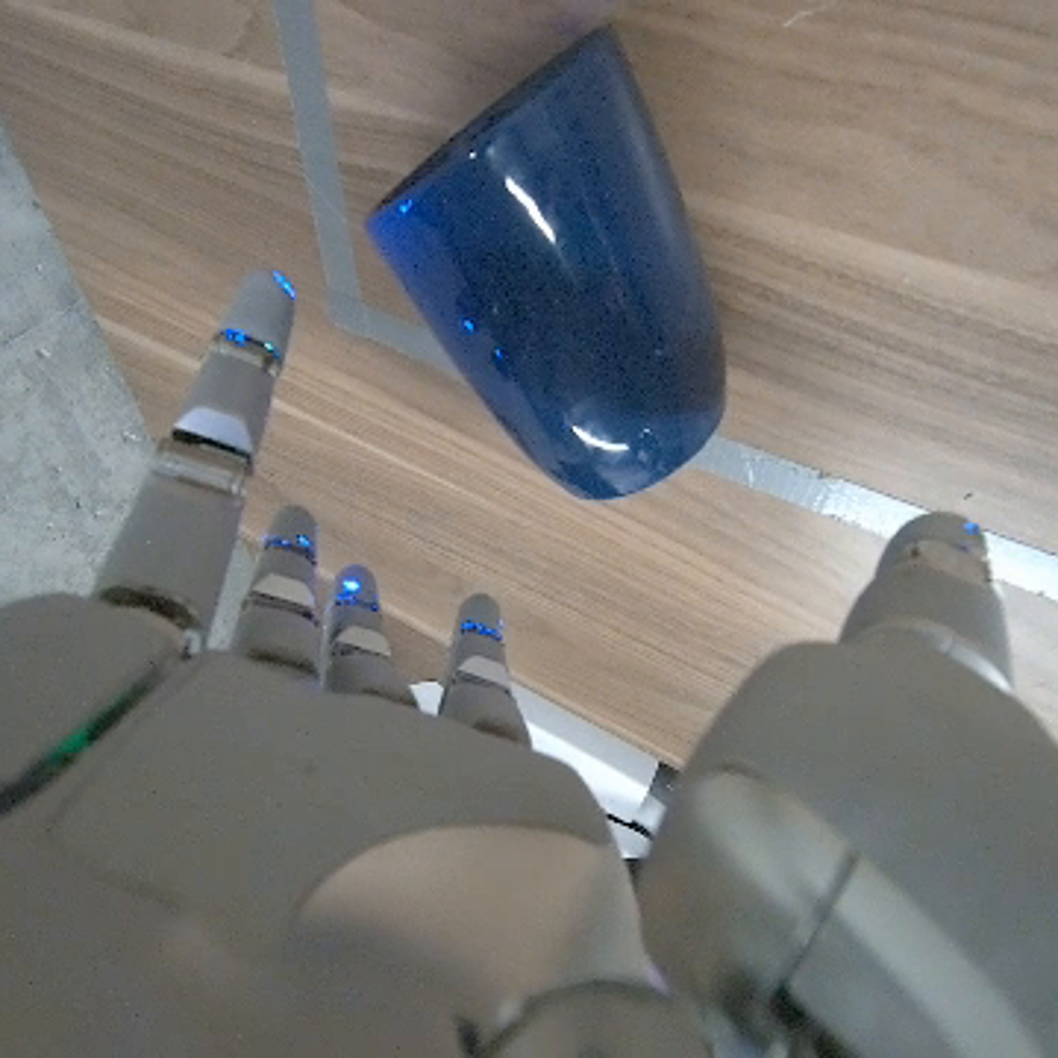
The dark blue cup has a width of 76 millimetres.
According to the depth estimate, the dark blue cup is 167 millimetres from the camera.
